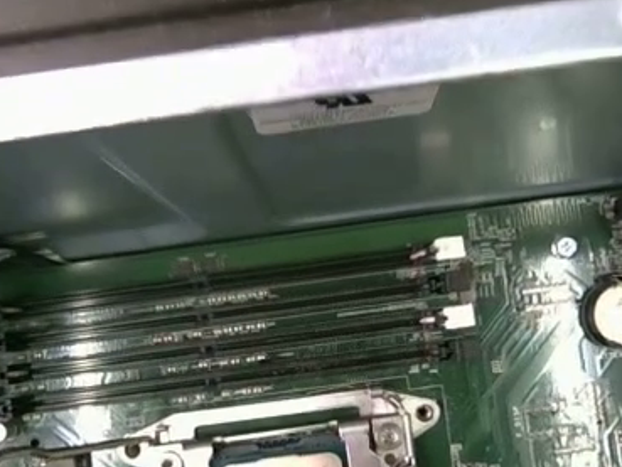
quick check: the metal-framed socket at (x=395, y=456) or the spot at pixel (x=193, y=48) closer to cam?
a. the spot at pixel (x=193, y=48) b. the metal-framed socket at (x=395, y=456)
a
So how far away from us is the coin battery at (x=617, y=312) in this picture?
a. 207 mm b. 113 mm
a
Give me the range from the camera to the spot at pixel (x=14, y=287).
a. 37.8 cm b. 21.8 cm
b
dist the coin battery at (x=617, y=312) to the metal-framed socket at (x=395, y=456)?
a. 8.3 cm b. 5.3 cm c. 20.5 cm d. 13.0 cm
a
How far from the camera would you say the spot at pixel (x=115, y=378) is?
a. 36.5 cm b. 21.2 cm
b
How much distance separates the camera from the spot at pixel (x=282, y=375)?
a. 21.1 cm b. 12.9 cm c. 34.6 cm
a
